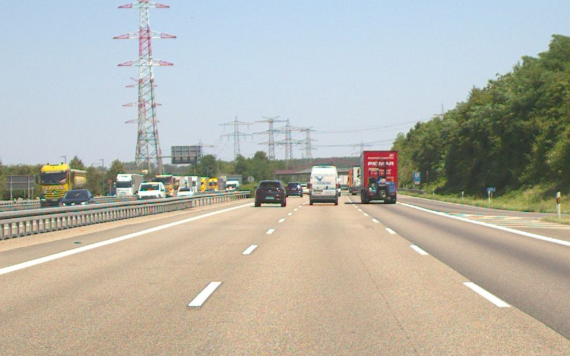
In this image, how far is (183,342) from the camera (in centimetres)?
1857

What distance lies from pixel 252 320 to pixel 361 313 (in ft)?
5.77

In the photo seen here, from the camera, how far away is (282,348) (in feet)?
59.1

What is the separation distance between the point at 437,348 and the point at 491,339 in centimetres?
142

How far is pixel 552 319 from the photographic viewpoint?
2221 centimetres

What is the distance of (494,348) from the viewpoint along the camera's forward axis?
1804 centimetres

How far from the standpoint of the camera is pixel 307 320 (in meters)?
21.6

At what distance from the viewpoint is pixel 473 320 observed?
854 inches

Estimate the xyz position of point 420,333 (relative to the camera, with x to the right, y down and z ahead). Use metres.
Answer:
(1.34, 1.53, 19.70)

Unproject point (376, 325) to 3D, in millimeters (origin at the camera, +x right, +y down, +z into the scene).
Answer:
(950, 1526, 20701)

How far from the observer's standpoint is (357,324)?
69.7 ft

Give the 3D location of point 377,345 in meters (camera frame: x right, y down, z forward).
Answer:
(0.86, 1.54, 18.40)

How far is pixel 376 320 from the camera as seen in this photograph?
853 inches

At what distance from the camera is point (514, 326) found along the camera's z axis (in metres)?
20.7
